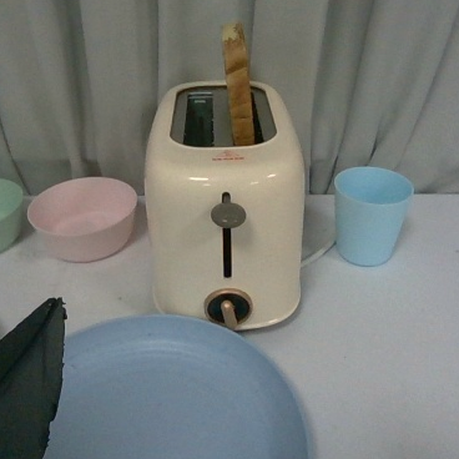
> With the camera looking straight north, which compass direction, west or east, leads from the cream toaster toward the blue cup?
east
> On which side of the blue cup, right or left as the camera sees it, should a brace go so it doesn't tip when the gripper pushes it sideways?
right
